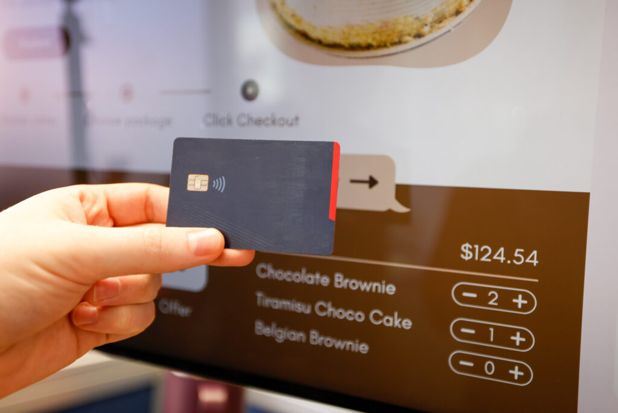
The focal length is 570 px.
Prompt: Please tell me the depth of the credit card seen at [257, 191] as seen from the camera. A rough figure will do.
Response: 288 mm

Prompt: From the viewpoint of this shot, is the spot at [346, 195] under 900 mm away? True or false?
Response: true

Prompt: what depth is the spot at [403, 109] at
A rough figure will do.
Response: 356 mm

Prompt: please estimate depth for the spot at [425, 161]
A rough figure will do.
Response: 353 mm

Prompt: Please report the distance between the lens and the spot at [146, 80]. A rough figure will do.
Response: 432 mm

